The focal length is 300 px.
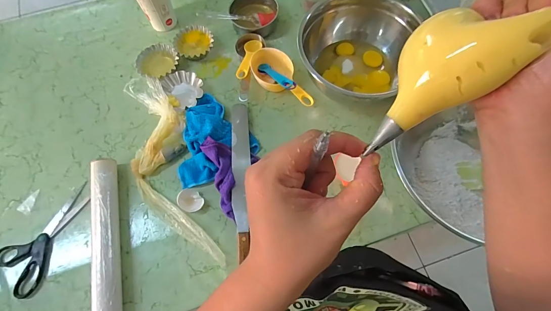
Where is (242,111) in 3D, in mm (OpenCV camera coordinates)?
(-70, -94, 631)

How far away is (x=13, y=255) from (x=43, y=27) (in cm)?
56.1

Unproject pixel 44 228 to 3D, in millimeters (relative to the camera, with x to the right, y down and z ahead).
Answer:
(-435, 137, 559)

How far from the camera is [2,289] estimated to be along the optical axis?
52.5cm

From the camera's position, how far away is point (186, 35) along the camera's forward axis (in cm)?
70.4

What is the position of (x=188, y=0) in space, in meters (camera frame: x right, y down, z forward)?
(-0.226, -0.401, 0.770)

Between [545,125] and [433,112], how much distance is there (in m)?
0.056

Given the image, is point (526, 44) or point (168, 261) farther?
point (168, 261)

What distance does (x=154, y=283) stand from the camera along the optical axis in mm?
526

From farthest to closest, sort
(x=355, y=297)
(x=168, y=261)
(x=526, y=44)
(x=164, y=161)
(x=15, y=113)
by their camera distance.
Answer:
(x=15, y=113), (x=164, y=161), (x=168, y=261), (x=355, y=297), (x=526, y=44)

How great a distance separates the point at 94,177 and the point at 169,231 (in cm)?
17.0

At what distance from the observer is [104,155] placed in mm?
614

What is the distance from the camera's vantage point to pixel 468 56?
162mm

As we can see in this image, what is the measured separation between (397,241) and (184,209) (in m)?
1.064

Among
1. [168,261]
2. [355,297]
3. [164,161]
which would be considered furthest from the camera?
[164,161]

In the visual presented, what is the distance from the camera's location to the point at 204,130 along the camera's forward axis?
58.7 cm

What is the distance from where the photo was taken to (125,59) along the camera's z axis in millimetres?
709

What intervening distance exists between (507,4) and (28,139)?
2.681 feet

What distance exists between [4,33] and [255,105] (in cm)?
66.8

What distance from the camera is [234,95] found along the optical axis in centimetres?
66.1

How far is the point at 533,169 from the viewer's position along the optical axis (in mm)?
183

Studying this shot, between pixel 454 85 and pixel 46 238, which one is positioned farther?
pixel 46 238

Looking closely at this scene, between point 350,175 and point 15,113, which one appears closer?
point 350,175
